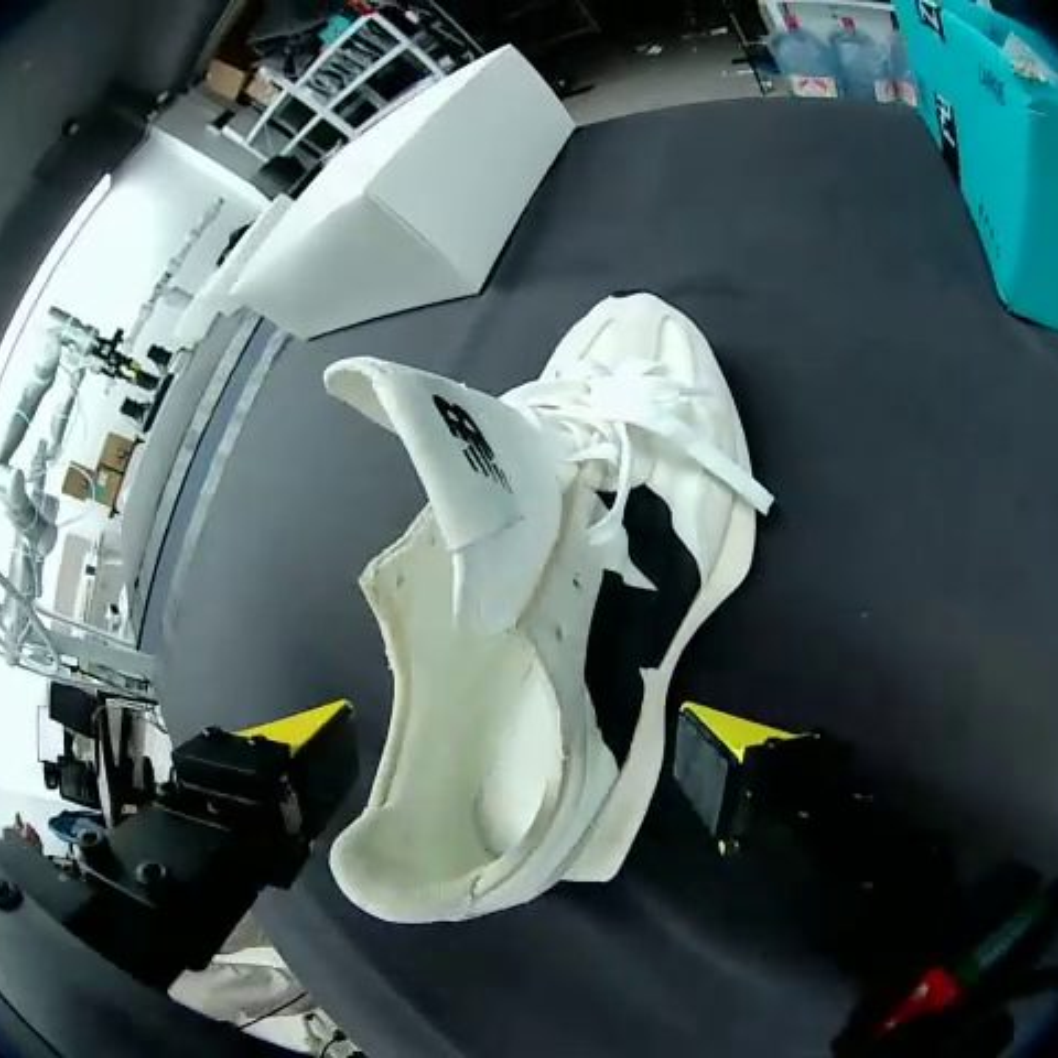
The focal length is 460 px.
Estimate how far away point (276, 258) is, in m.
0.36
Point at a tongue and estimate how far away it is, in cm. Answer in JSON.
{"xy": [481, 463], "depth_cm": 9.5}
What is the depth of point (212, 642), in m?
0.49
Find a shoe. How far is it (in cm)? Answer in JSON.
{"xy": [481, 726], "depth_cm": 16.3}
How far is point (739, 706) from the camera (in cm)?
17.0
